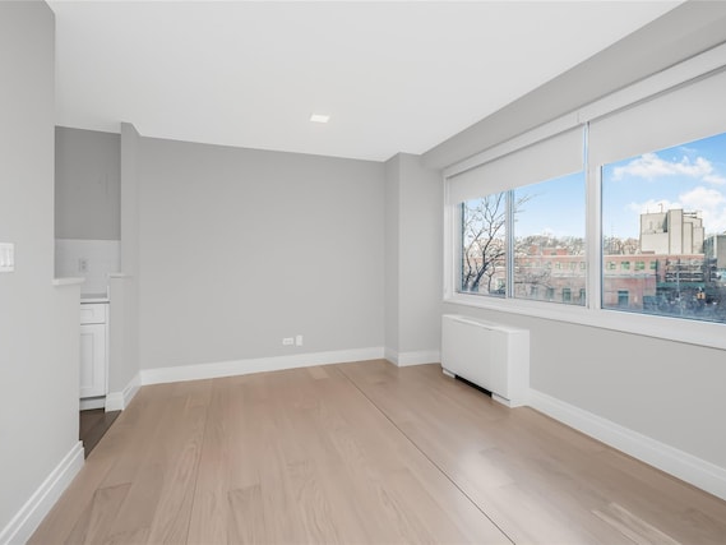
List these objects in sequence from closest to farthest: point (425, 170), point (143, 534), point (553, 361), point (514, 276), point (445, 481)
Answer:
point (143, 534), point (445, 481), point (553, 361), point (514, 276), point (425, 170)

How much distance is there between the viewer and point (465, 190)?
423 centimetres

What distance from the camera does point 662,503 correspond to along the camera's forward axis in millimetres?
1827

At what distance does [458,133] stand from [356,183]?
4.88 feet

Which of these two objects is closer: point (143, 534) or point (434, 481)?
point (143, 534)

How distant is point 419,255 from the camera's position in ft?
15.0

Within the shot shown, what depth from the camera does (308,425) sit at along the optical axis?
2877 millimetres

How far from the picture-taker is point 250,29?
214 cm

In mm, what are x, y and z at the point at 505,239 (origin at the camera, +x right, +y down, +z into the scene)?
(1563, -362, 3816)

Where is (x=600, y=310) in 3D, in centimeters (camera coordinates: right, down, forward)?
(184, 30, 268)

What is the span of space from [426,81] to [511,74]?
0.61 meters

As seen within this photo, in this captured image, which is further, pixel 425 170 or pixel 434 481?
pixel 425 170

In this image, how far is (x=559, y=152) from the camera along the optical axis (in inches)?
116

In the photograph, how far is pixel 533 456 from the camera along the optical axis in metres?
2.34

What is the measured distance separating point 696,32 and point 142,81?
3.54 metres

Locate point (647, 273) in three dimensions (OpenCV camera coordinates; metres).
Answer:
(2.00, 0.01, 2.41)

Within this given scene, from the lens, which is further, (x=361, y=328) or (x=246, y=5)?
(x=361, y=328)

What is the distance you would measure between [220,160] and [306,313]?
2.06 metres

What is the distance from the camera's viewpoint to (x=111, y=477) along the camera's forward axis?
7.24ft

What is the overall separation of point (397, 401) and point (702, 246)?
2.55 meters

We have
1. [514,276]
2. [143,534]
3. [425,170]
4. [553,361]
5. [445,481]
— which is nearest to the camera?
[143,534]

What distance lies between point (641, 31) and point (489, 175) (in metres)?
1.84

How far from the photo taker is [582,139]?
2.74 metres
